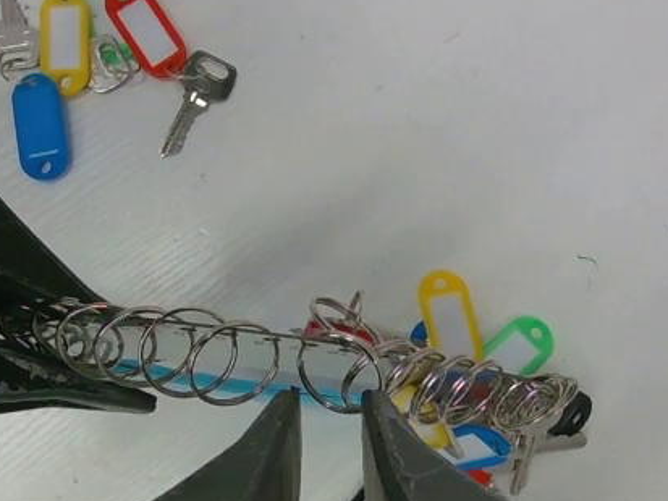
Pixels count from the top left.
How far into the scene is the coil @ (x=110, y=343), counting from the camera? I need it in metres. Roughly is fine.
~0.15 m.

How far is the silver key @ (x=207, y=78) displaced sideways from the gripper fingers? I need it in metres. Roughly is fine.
Left 0.06 m.

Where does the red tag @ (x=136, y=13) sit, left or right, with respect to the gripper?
Left.

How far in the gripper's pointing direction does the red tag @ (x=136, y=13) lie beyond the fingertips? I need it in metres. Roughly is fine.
~0.21 m.

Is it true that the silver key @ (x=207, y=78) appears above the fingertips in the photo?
Yes.

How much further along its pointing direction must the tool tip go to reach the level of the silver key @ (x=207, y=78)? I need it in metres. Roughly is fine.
~0.19 m.

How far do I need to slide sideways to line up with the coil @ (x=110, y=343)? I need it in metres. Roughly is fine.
Left 0.05 m.

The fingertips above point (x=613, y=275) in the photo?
No.

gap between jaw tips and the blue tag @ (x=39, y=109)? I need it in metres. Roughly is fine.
~0.22 m.

